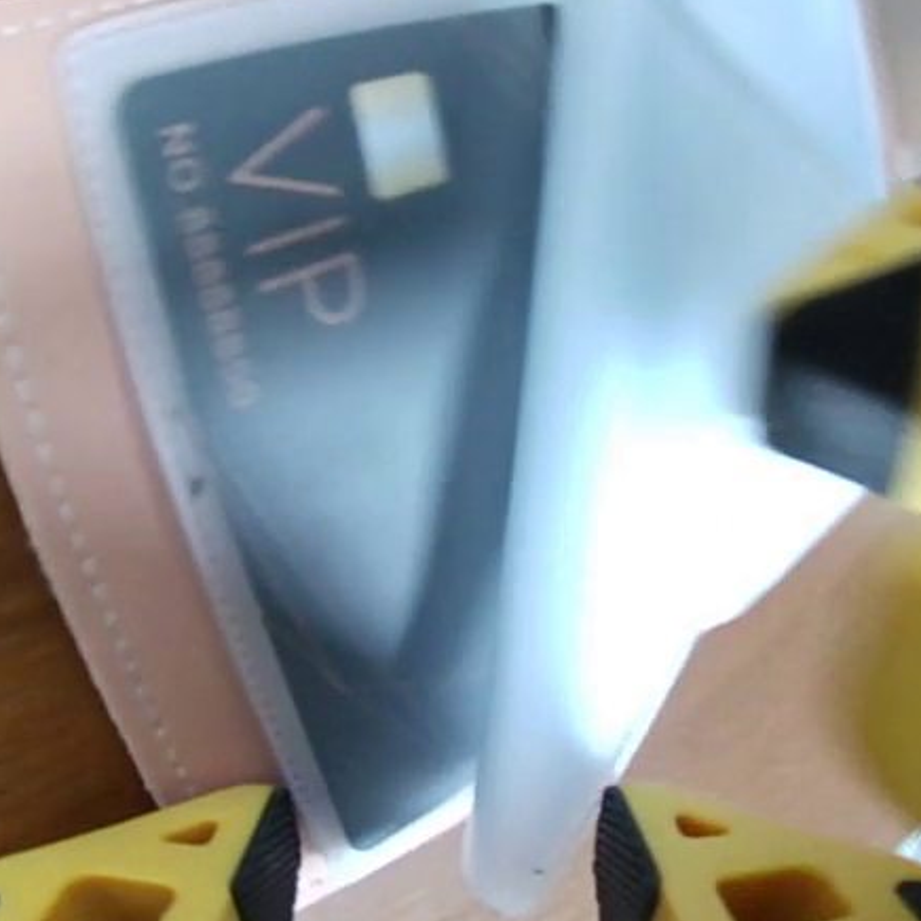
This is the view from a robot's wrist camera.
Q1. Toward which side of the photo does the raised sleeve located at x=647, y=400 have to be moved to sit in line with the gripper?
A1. left

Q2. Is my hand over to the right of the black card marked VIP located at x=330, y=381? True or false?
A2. True.

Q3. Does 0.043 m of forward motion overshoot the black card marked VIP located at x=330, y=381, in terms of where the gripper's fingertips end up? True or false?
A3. True.

